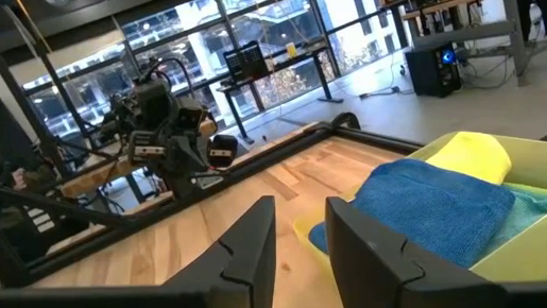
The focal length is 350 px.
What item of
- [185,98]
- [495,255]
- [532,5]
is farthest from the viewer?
[532,5]

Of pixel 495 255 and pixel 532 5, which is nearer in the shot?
pixel 495 255

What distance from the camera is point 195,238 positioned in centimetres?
60.1

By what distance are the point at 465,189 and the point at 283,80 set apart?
4.343 meters

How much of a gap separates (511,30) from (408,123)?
3.729 ft

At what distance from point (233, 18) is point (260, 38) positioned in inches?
16.55

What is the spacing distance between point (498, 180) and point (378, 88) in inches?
157.75

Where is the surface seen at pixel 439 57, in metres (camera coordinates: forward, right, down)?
(3.193, 1.540, -0.894)

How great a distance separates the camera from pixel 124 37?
13.675 ft

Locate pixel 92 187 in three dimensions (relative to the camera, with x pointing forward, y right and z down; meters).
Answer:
(1.645, -0.857, 0.158)

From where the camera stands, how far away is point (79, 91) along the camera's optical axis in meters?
4.231

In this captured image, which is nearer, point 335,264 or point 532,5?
point 335,264

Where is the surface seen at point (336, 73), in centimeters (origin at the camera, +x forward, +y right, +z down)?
(461.6, 83.6, -107.0)

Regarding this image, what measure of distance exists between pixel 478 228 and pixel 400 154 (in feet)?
1.048

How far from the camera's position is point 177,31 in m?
4.272

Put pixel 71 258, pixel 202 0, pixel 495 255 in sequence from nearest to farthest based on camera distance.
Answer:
pixel 495 255, pixel 71 258, pixel 202 0

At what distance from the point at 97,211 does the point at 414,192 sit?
0.617 m

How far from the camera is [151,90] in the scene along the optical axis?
1.935 feet

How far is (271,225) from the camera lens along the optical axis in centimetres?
8.3

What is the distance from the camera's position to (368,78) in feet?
15.009

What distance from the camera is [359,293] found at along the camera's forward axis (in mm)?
80

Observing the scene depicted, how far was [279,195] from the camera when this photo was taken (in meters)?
0.632

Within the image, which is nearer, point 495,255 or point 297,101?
point 495,255
